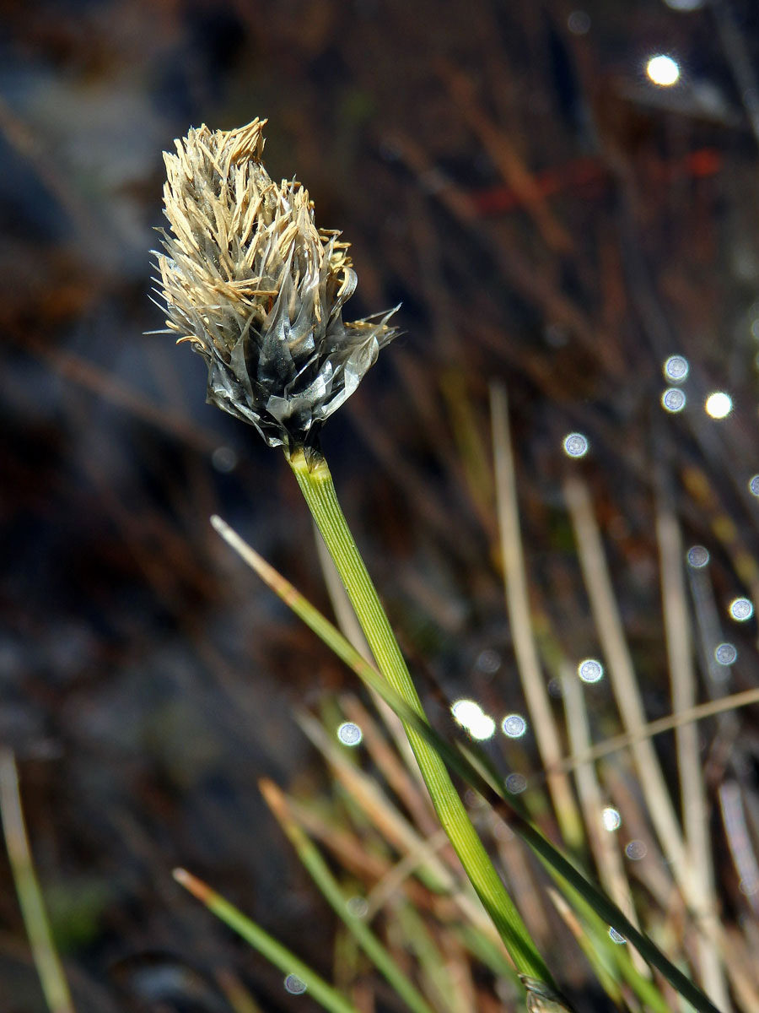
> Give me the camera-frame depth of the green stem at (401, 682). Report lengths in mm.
It's about 63 mm away.
